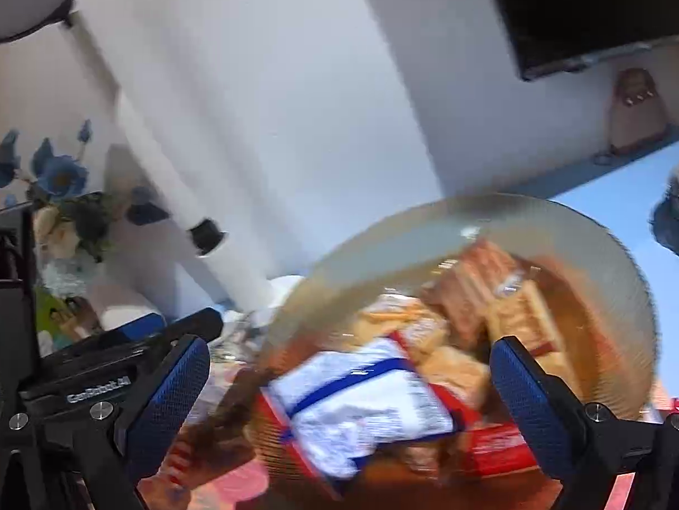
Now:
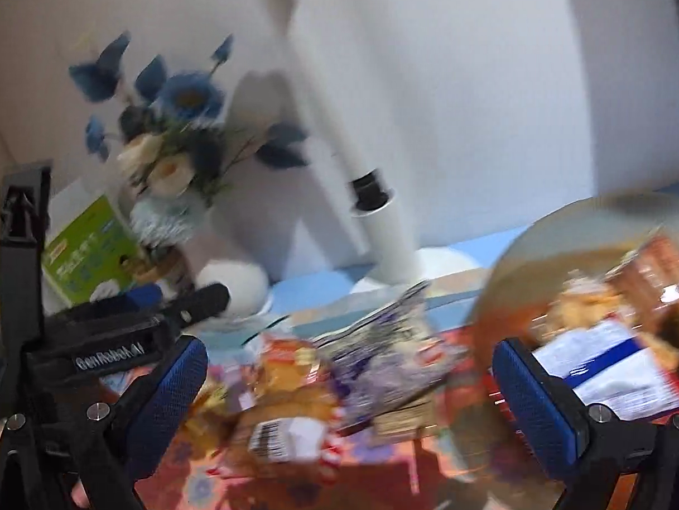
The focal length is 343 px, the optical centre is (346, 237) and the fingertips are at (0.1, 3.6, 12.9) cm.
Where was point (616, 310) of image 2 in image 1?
[408, 326]
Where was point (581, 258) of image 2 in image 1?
[404, 271]
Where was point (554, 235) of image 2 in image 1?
[369, 252]
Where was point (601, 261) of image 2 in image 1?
[425, 272]
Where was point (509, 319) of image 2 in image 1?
[315, 338]
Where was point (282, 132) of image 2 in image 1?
[141, 193]
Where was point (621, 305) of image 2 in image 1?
[424, 319]
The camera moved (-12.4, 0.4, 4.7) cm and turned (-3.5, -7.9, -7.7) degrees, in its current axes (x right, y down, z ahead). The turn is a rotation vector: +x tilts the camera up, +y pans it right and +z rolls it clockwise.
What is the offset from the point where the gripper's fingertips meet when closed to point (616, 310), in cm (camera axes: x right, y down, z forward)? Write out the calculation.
Same point in image 1: (408, 326)
Lens distortion: too large to triangulate
Depth ≈ 18.6 cm
Right of the camera ≈ 19.5 cm
Down from the camera ≈ 5.3 cm
From the fingertips = (right, down, depth) − fingertips = (19.5, 5.3, 18.6) − (0.1, 3.6, 12.9) = (19.4, 1.7, 5.7) cm
Between the fingers? no
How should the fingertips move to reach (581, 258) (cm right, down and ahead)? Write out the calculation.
Same point in image 1: (404, 271)
Lens distortion: too large to triangulate
Depth ≈ 25.3 cm
Right of the camera ≈ 20.9 cm
Down from the camera ≈ 1.9 cm
From the fingertips = (right, down, depth) − fingertips = (20.9, 1.9, 25.3) − (0.1, 3.6, 12.9) = (20.8, -1.7, 12.4) cm
Between the fingers? no
